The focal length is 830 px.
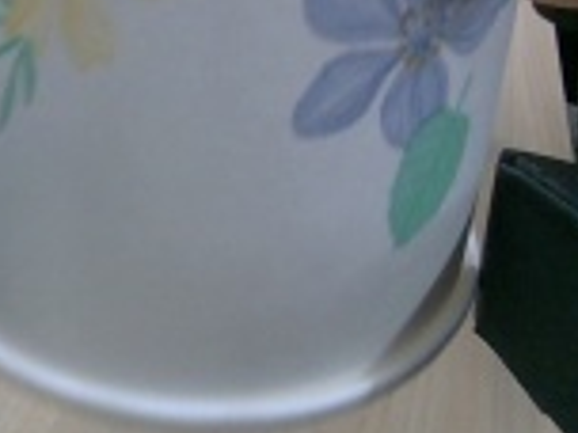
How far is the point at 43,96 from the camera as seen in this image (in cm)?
7.2

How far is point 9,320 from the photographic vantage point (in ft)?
0.27

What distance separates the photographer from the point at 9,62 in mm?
72

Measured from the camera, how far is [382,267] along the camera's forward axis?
0.09m

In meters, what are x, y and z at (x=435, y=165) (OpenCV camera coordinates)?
(0.013, -0.005, 0.083)

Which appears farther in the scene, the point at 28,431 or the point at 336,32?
the point at 28,431

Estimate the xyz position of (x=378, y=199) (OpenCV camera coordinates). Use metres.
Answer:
(0.008, -0.002, 0.080)

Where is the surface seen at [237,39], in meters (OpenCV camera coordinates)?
(-0.004, -0.015, 0.068)

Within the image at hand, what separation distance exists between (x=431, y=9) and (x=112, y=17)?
2.7 cm

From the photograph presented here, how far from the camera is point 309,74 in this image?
0.07m

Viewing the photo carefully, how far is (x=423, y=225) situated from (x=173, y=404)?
3.0cm

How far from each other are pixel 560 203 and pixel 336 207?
2.6 cm

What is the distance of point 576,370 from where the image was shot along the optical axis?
0.09 metres

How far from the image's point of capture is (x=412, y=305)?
0.303 feet

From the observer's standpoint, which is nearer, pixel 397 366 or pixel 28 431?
pixel 397 366

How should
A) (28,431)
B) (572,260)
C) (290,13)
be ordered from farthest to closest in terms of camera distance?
1. (28,431)
2. (572,260)
3. (290,13)

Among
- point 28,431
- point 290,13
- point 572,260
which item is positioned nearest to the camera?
point 290,13

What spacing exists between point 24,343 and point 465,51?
0.167ft

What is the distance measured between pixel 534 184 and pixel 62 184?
0.05m

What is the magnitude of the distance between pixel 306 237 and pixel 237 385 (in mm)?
17

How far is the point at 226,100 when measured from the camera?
7.0cm

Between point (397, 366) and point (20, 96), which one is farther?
point (397, 366)

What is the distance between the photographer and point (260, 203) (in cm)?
7.5
